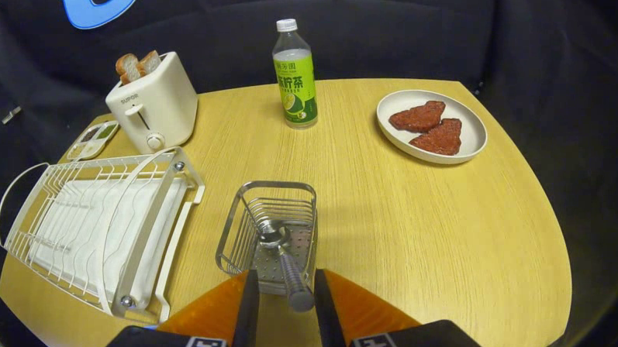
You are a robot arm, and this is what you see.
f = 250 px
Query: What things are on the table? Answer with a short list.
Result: Toaster with bread, bottle, plate of meat, dish rack, metal basket, utensil
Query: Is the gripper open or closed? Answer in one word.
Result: Open
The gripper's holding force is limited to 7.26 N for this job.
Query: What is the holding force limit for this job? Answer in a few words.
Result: 7.26 N
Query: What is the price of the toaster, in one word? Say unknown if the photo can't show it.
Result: Unknown
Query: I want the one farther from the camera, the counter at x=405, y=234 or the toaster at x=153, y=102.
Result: The toaster
